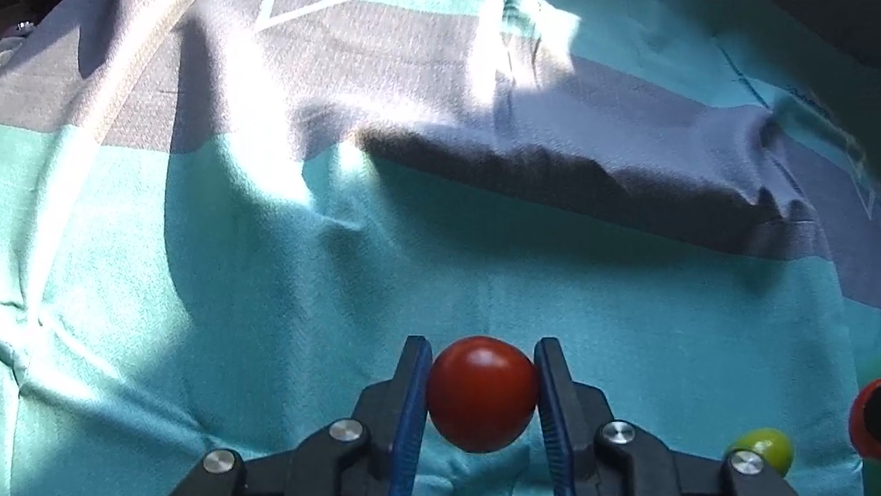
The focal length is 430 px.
For the green fruit at column 771, row 443 to be deleted by the crop, which half of the frame should be trimmed off, right or left?
Right.
To make 'the red tomato at column 480, row 383 is ___ the camera than the green fruit at column 771, row 443' true, which would you put in the blank, closer to or farther from?
Closer to.
Which would a lidar pulse from the camera bounce back from sooner: the green fruit at column 771, row 443 or the red tomato at column 480, row 383?
The red tomato.
In the picture, is moving to the green fruit at column 771, row 443 from the centre a move away from or towards the right edge?
Towards.
